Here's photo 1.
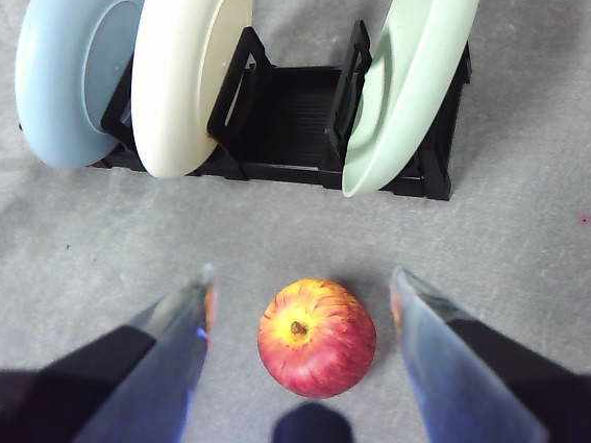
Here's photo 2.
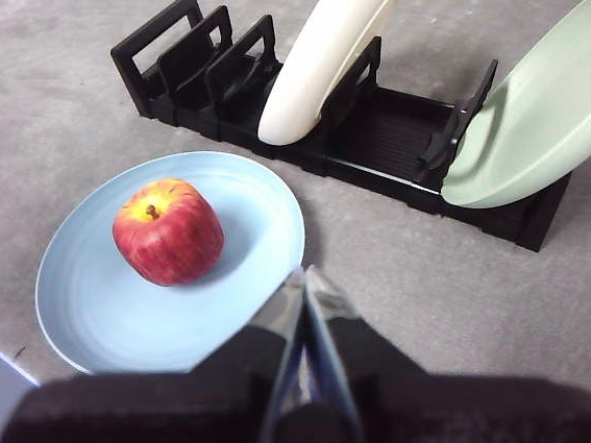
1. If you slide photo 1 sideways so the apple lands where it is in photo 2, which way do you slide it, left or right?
left
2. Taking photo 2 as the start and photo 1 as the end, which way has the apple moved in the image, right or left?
right
